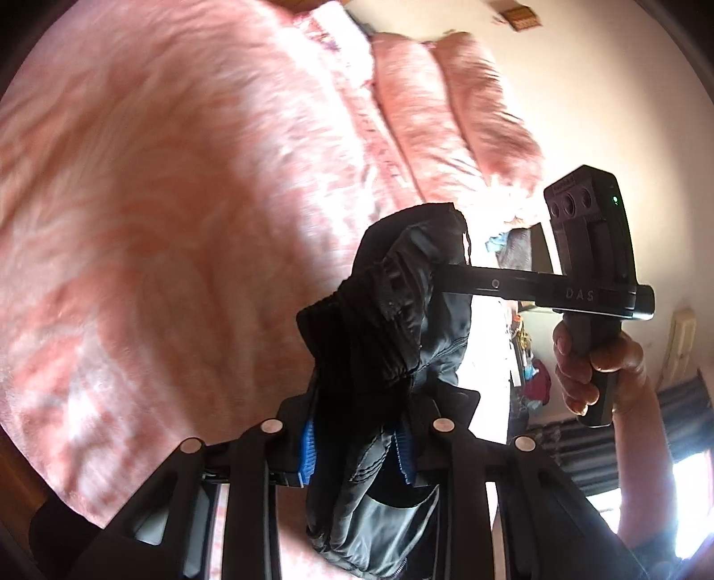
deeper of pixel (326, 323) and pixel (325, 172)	Pixel (325, 172)
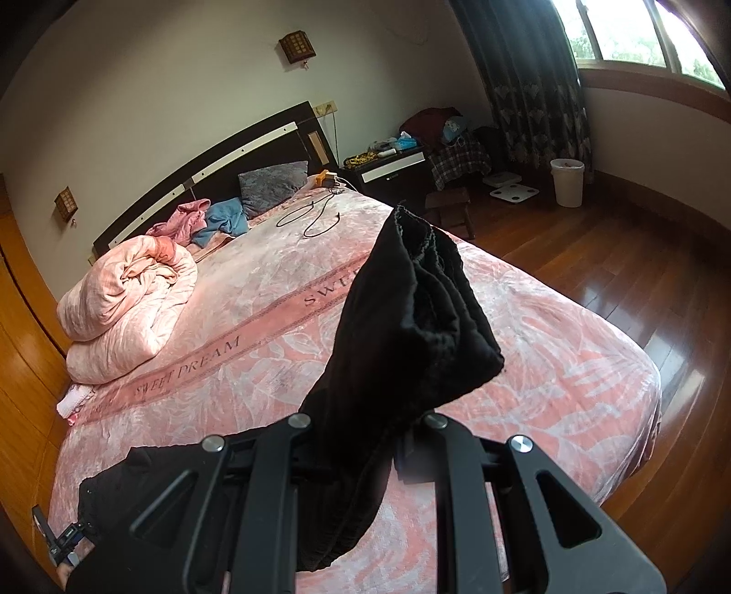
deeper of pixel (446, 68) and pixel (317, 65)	Pixel (446, 68)
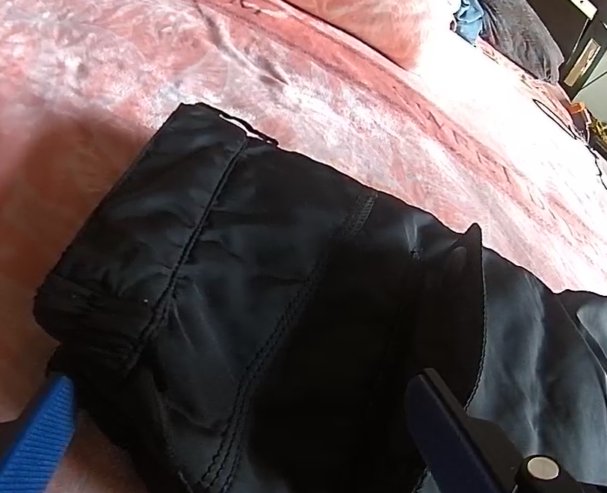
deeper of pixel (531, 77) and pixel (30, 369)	Pixel (531, 77)
